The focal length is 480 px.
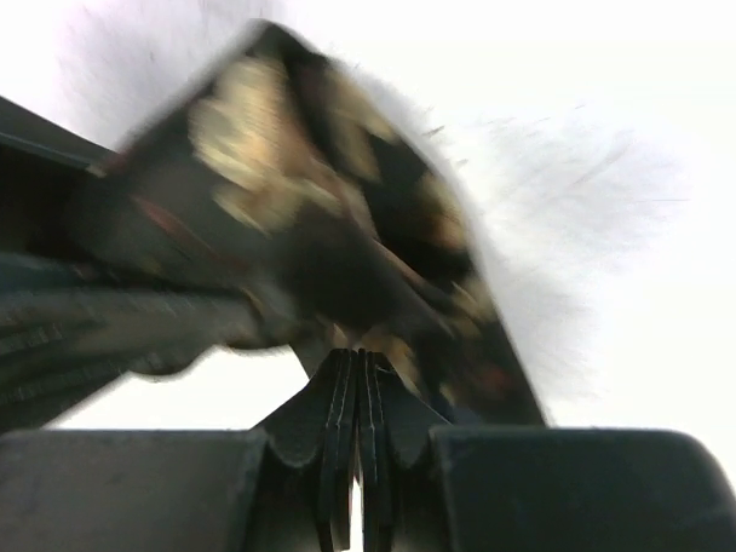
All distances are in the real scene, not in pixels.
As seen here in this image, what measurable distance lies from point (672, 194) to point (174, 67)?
158 mm

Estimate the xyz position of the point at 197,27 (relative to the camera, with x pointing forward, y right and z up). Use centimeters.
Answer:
(14.9, -5.4, 7.9)

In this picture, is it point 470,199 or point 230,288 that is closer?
point 230,288

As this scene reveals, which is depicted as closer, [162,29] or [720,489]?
[720,489]

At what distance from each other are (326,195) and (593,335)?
10.4cm

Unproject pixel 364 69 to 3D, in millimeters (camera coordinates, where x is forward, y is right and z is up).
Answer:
(141, -1, 61)

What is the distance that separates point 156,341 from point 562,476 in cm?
10.0

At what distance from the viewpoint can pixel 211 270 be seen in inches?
4.13

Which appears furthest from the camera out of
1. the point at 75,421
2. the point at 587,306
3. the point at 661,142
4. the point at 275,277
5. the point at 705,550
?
the point at 75,421

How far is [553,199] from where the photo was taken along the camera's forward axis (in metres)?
0.141

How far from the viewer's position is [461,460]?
0.101 ft

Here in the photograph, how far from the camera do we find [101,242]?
0.322ft

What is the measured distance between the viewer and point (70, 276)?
0.298 ft

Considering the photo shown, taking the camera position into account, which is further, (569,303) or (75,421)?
(75,421)

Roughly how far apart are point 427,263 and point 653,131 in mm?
70

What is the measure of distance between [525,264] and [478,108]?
0.050 meters

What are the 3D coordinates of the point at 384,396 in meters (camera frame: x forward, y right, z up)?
(0.098, 0.003, -0.025)

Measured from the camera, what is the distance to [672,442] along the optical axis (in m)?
0.031

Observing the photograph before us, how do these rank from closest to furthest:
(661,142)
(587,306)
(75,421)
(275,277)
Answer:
1. (275,277)
2. (661,142)
3. (587,306)
4. (75,421)

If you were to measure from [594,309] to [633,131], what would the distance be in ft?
0.178

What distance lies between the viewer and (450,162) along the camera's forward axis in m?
0.145

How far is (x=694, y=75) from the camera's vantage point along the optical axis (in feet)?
0.398

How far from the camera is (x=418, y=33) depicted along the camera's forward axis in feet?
0.439
